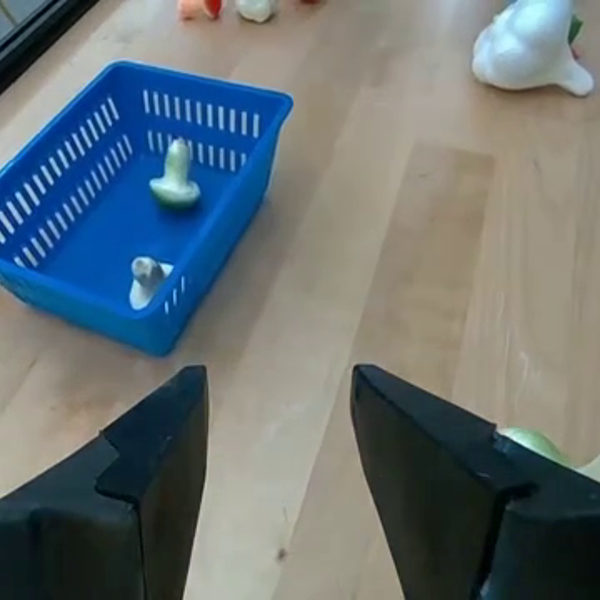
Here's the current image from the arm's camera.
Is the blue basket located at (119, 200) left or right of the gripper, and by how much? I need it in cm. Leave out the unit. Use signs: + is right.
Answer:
-7.7
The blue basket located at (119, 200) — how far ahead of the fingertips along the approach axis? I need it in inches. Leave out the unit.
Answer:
8.9
